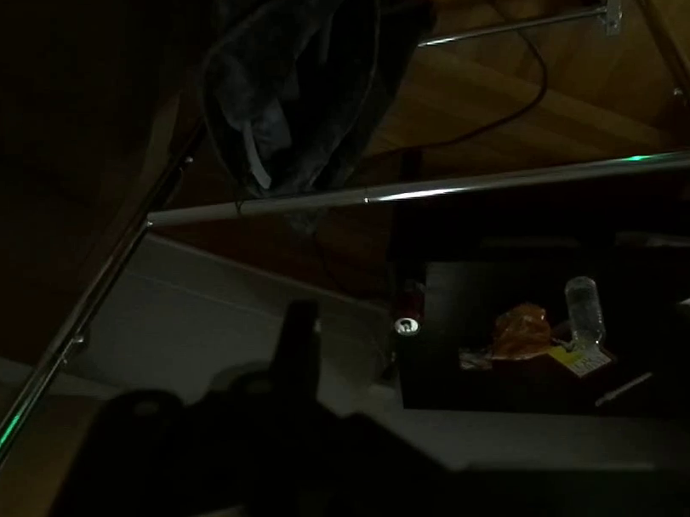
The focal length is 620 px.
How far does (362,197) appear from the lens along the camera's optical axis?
2.427 feet

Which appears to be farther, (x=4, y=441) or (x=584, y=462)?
(x=584, y=462)

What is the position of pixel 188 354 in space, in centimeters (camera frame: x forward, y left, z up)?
(175.2, 43.4, -26.6)

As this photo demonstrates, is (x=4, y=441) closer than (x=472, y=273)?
Yes

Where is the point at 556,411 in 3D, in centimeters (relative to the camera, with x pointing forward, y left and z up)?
(161.5, -55.5, -40.0)

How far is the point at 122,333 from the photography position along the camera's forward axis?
5.687 feet

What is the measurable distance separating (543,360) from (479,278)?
1.005 ft

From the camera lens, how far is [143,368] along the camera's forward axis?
1.675 meters

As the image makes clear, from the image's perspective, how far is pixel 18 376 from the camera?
1.492 meters

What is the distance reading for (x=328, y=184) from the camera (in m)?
1.061

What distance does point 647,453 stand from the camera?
1.633m

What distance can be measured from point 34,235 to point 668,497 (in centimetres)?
140.1

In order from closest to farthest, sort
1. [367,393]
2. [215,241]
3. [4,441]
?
[4,441]
[367,393]
[215,241]

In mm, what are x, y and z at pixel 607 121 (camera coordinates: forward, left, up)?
(1506, -642, 337)

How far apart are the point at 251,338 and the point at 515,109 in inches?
38.64

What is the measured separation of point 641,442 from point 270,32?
4.772ft

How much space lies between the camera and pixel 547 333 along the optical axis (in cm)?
133.3

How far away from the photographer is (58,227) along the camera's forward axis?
1.337 metres

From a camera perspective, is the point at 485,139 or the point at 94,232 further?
the point at 485,139

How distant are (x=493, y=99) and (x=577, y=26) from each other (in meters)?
0.245

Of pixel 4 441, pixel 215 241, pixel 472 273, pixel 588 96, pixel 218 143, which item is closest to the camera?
pixel 4 441

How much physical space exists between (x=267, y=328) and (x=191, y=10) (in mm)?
968

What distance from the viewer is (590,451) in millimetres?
1636
